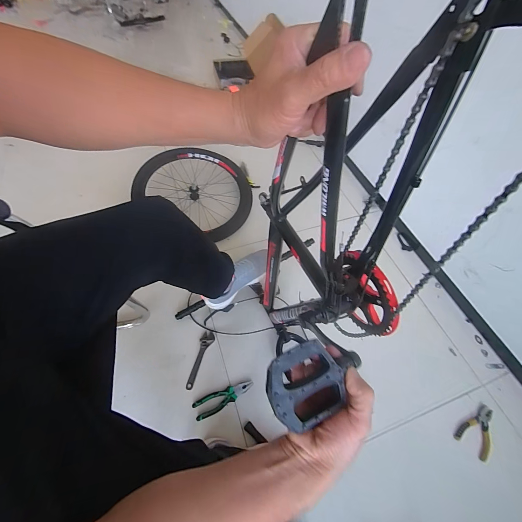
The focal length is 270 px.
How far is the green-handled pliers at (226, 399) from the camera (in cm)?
83.0
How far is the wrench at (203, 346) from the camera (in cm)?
89.9
